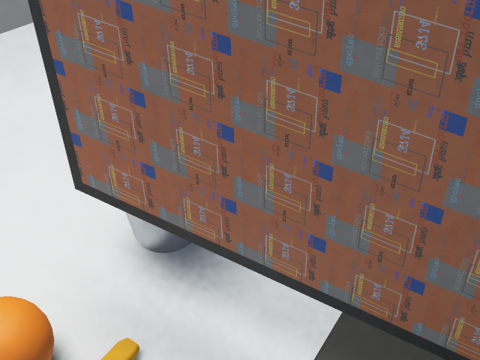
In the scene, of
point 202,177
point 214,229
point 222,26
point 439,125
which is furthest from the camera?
point 214,229

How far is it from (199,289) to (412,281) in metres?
0.208

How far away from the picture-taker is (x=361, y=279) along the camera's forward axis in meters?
0.420

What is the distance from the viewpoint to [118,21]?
388 mm

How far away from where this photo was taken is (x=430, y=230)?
1.205 feet

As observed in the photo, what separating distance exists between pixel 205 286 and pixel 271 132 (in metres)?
0.217

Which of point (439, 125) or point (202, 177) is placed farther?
point (202, 177)

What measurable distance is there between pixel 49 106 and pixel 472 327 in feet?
1.487

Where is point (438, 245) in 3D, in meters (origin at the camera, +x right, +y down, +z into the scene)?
(0.094, 0.031, 0.371)

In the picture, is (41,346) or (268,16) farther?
(41,346)

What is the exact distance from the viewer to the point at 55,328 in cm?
54.7

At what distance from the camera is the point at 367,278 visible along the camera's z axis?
1.369 ft

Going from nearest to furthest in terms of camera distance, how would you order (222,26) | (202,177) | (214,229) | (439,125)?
(439,125), (222,26), (202,177), (214,229)

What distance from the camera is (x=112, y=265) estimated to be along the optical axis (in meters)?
0.585

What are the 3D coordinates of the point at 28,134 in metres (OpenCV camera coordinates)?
(-0.187, -0.040, 0.687)

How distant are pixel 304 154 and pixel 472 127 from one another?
0.090m

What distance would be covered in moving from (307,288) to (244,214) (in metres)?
0.059

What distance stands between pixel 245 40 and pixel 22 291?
30.7 cm

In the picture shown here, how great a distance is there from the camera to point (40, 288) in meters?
0.571

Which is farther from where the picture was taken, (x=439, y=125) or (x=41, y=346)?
(x=41, y=346)

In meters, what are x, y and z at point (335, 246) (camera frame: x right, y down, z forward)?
(0.051, 0.035, 0.413)

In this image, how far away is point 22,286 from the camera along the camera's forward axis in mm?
573

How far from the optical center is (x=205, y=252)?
0.592 m
